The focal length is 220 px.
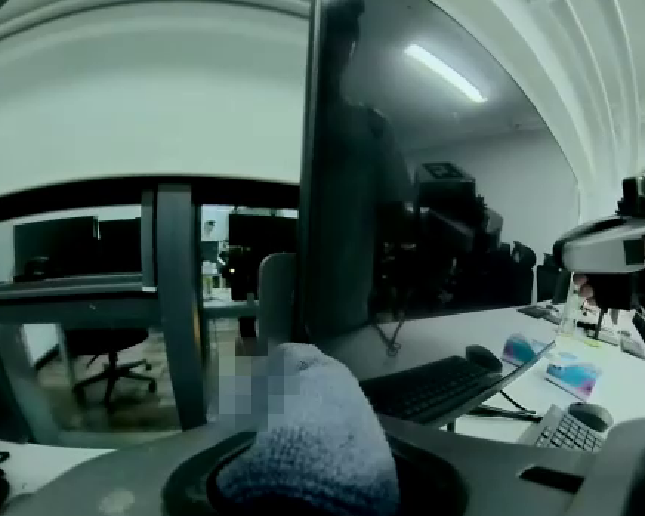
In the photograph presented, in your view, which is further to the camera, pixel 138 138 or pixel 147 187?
pixel 147 187

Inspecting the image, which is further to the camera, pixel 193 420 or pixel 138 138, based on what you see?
pixel 193 420

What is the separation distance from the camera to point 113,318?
40.2cm

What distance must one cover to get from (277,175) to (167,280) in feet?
1.136

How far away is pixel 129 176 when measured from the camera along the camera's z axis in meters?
0.376

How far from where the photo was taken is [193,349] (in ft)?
1.489

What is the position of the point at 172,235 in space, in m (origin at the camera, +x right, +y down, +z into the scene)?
(-0.330, -0.060, 0.441)

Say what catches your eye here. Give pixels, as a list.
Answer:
- cloth (308, 432)

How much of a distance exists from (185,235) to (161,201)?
0.309ft

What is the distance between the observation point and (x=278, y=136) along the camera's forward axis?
19.88 inches

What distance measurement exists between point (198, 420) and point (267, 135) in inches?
29.62

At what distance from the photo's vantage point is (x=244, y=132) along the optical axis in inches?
18.58

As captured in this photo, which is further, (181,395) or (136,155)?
(181,395)

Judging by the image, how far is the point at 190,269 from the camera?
0.458 meters

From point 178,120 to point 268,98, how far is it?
0.212 metres

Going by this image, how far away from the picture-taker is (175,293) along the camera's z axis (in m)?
0.445

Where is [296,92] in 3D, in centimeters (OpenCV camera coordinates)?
(-5.7, -42.3, 51.8)

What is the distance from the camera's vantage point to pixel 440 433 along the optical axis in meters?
0.060
